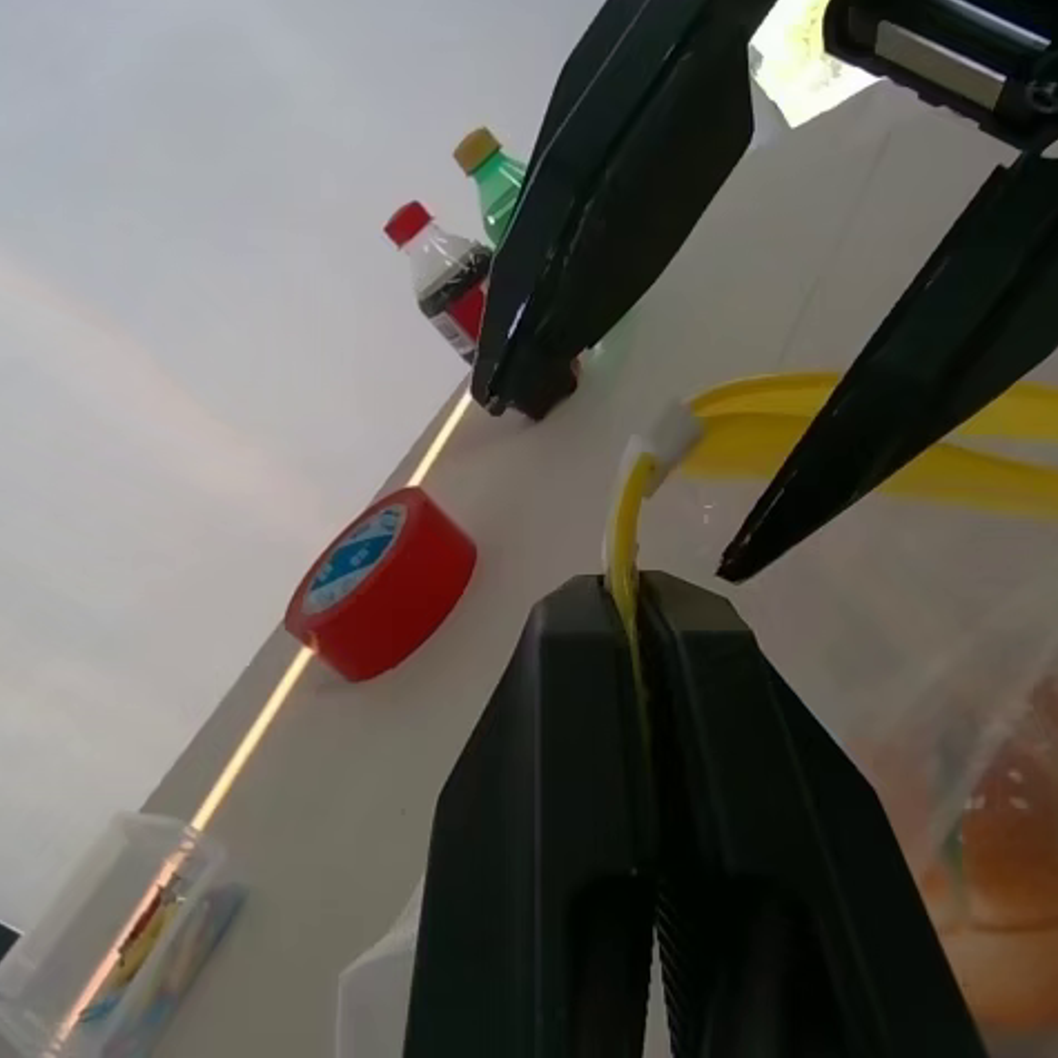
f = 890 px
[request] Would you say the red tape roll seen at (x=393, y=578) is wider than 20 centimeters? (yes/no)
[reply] No.
